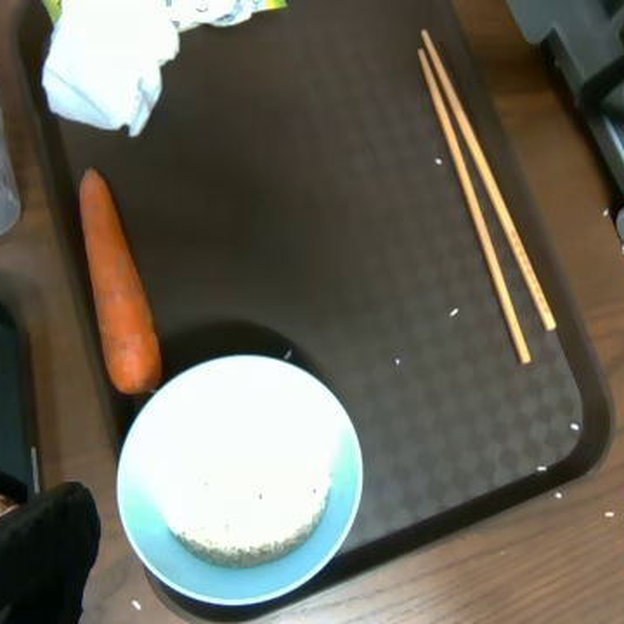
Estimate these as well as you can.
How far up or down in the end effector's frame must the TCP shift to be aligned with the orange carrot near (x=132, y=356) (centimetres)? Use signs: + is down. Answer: 8.1
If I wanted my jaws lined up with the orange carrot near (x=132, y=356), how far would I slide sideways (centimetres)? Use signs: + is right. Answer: -12.5
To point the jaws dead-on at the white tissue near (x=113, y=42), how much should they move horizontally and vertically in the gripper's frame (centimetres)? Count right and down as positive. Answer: (-15.5, -7.0)
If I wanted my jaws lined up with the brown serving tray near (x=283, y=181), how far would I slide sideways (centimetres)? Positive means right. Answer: -5.5
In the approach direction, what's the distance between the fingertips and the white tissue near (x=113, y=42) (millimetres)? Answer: 309
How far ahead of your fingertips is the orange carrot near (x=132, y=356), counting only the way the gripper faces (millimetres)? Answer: 189
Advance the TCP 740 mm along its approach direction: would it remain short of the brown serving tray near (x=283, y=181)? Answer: no
